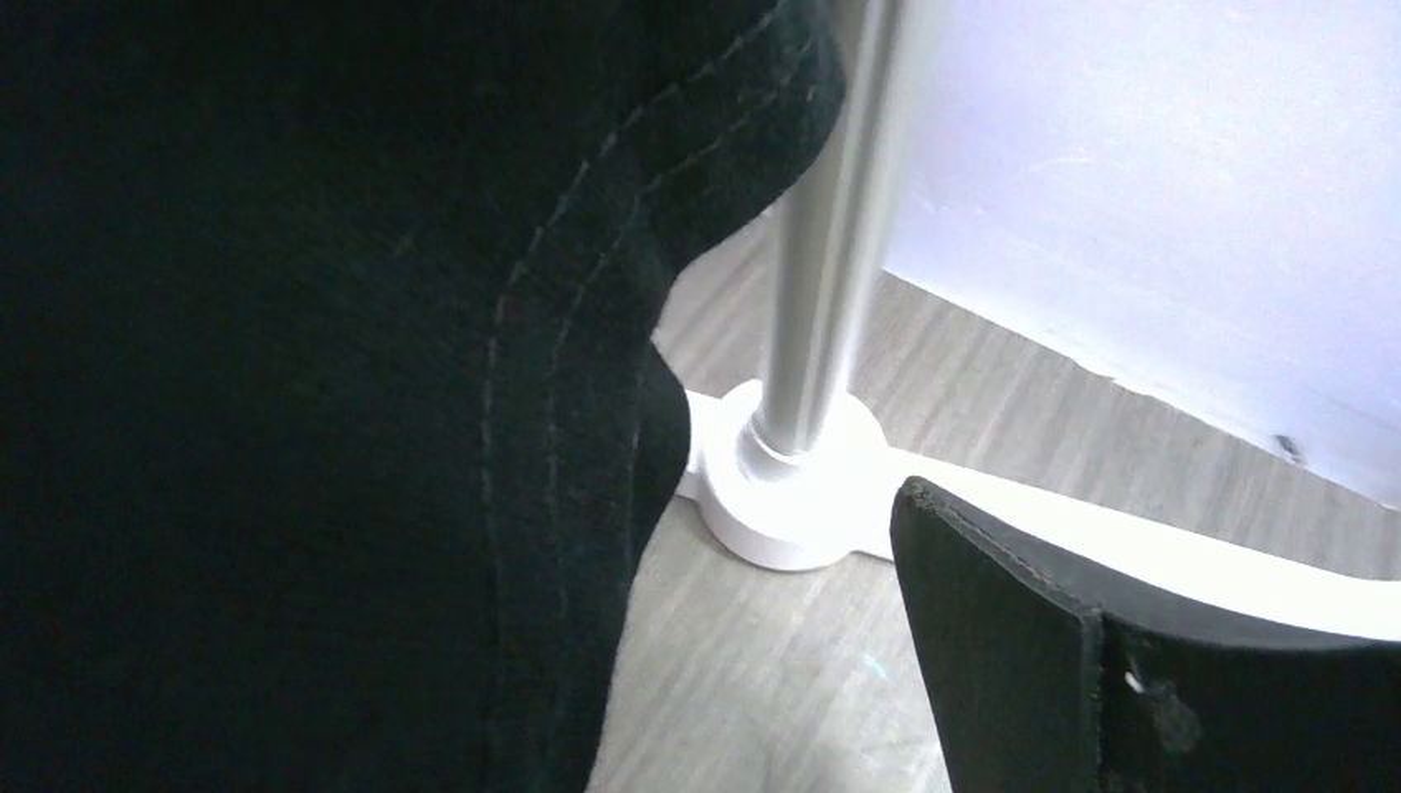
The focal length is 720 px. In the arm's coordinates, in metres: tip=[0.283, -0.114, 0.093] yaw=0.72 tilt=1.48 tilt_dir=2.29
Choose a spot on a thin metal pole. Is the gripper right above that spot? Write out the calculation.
Thin metal pole: at (838, 205)
Where the gripper would land: (695, 619)
Offset right in the image ≈ 0.032 m
Offset up in the image ≈ 0.032 m
Image right, in the arm's axes = (cos(yaw), sin(yaw)) = (cos(0.72), sin(0.72)) = (0.752, 0.659)
Image up, in the arm's axes = (-sin(yaw), cos(yaw)) = (-0.659, 0.752)
Move = offset right · image right + offset up · image up = 0.032 · (0.752, 0.659) + 0.032 · (-0.659, 0.752) = (0.003, 0.045) m
New position = tip + move = (0.283, -0.114) + (0.003, 0.045) = (0.286, -0.069) m
Length of the move = √(0.003² + 0.045²) = 0.045 m
Lined up (within 0.02 m)? 0.045 ≥ 0.02, so no
